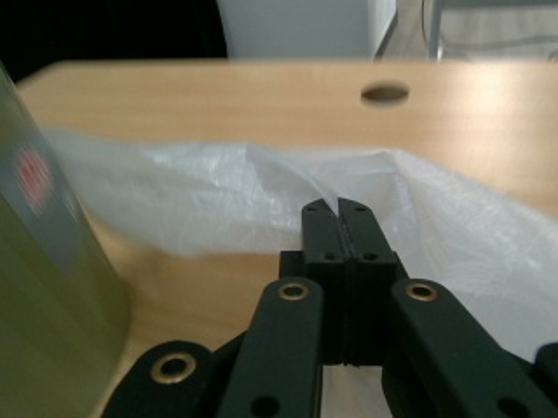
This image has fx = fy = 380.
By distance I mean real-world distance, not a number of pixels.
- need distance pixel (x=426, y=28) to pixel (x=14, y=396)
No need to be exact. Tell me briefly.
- Straight line: 2399 mm.
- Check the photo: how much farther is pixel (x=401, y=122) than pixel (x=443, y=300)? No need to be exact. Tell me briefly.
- 269 mm behind.
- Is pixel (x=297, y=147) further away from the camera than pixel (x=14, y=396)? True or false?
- true
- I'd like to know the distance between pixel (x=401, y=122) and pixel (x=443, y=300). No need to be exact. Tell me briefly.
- About 297 mm apart.
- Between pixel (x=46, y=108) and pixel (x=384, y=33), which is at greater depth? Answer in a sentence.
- That would be pixel (x=384, y=33).
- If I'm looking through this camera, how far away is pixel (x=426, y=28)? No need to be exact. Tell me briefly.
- 2077 mm, roughly.
